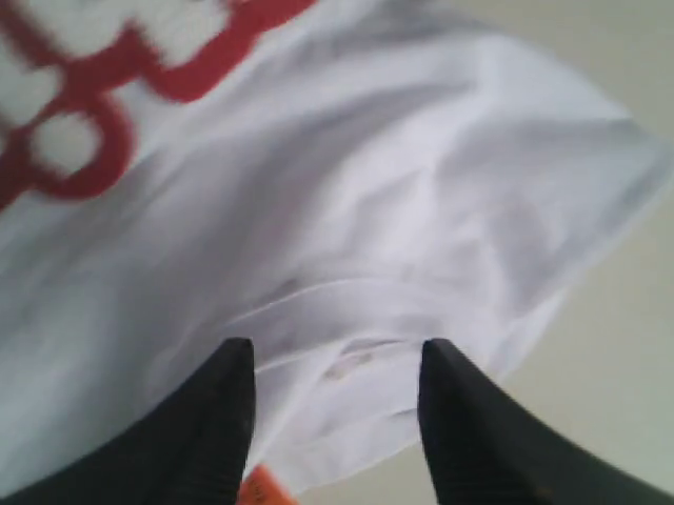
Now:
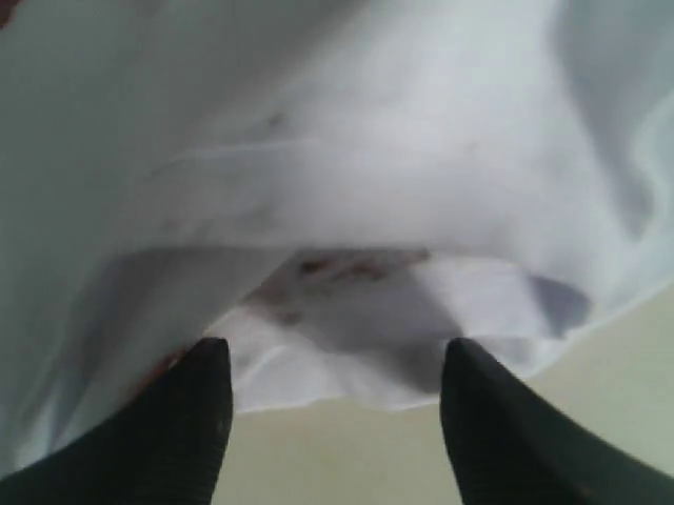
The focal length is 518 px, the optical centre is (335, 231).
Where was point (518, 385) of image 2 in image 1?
on the gripper
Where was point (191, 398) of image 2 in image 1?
on the gripper
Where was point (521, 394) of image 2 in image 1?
on the gripper
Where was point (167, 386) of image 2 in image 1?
on the gripper
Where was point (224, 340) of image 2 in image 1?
on the gripper
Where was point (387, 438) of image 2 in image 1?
out of view
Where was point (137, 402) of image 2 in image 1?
on the gripper
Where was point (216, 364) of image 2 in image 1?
on the gripper
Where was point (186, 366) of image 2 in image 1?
on the gripper
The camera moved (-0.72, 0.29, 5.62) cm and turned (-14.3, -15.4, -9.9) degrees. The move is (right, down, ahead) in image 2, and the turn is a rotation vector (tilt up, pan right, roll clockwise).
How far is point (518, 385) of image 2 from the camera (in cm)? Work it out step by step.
Match in image 1: it moves with the camera, so can't triangulate
Depth by eye ≈ 9.4 cm
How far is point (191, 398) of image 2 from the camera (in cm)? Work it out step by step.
Match in image 1: it moves with the camera, so can't triangulate
Depth by eye ≈ 8.8 cm
